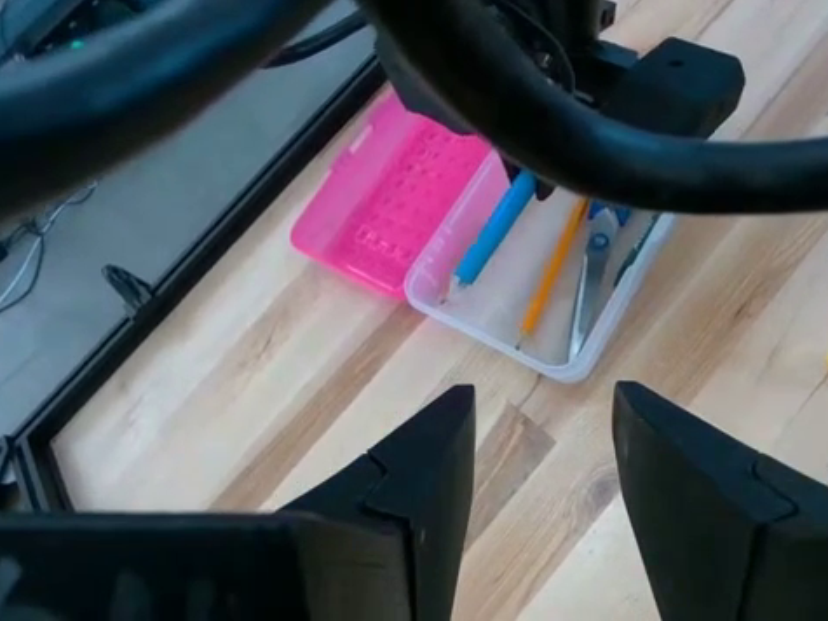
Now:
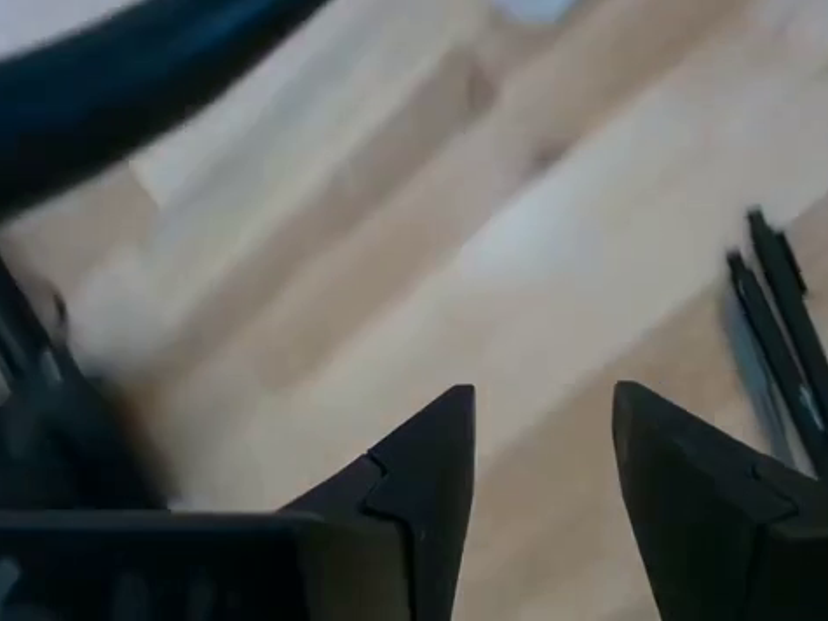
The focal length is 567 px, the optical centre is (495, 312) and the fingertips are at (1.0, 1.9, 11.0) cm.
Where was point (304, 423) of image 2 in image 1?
out of view
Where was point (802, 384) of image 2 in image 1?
out of view
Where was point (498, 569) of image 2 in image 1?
out of view
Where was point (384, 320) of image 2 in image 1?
out of view
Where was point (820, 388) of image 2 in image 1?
out of view
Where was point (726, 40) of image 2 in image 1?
[730, 370]
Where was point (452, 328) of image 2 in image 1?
out of view
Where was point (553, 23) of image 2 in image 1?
[585, 376]
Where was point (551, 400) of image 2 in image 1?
out of view
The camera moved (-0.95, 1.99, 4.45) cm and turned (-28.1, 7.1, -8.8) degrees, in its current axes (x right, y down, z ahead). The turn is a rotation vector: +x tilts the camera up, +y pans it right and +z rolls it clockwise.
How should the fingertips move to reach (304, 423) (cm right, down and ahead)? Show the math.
Same point in image 1: out of view, so can't triangulate
Depth ≈ 29.4 cm
Right of the camera = (x − centre x) × depth / focal length = (304 − 495) × 29.4 / 567 = -9.9 cm
Down from the camera = (y − centre y) × depth / focal length = (423 − 312) × 29.4 / 567 = 5.8 cm
Offset = (right, down, depth) − fingertips = (-9.9, 5.8, 29.4) − (1.0, 1.9, 11.0) = (-10.9, 3.9, 18.4) cm
Between the fingers? no
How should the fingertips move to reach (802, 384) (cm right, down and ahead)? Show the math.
Same point in image 1: out of view, so can't triangulate
Depth ≈ 23.6 cm
Right of the camera = (x − centre x) × depth / focal length = (802 − 495) × 23.6 / 567 = 12.8 cm
Down from the camera = (y − centre y) × depth / focal length = (384 − 312) × 23.6 / 567 = 3.0 cm
Offset = (right, down, depth) − fingertips = (12.8, 3.0, 23.6) − (1.0, 1.9, 11.0) = (11.8, 1.1, 12.6) cm
Between the fingers? no
